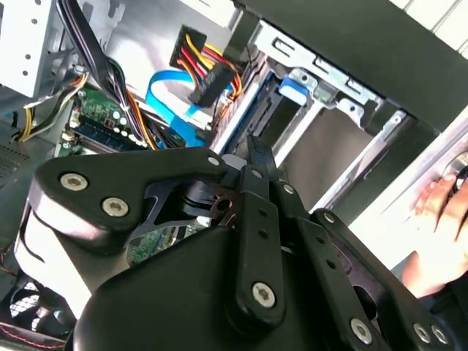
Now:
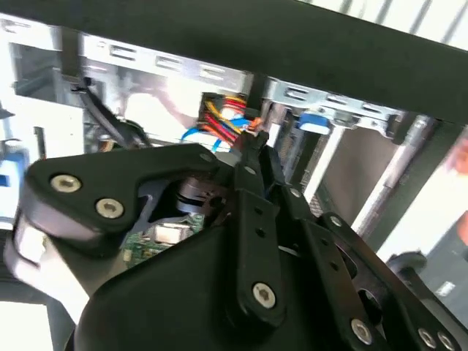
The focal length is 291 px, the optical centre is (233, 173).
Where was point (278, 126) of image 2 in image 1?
[257, 86]
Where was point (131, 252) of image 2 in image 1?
hidden
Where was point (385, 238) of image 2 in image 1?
hidden
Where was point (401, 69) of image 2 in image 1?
[391, 50]
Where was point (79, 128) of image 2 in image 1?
[44, 18]
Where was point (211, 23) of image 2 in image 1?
out of view
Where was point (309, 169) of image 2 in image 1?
[278, 144]
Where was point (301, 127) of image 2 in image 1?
[280, 91]
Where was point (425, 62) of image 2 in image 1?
[415, 50]
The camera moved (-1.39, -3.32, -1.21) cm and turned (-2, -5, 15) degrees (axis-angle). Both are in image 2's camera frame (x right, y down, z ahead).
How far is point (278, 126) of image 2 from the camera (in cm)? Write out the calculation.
Same point in image 1: (257, 86)
Lens distortion: small
Corrected for the turn = (257, 86) rotated by (2, 5, -15) degrees = (258, 68)
Parallax in y = 68 - 126 = -58 px
Pixels from centre = 68 - 173 = -105 px
Depth = (focal length * move down - pixels from centre * move ahead) / parallax = (291 * (-3.32) - (-105) * (-1.21)) / (-58) = (-966.12 - 127.05) / (-58) = -1093.17 / (-58) = 18.8 cm
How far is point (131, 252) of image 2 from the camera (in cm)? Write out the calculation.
Same point in image 1: hidden, so can't triangulate
Depth: about 42.4 cm
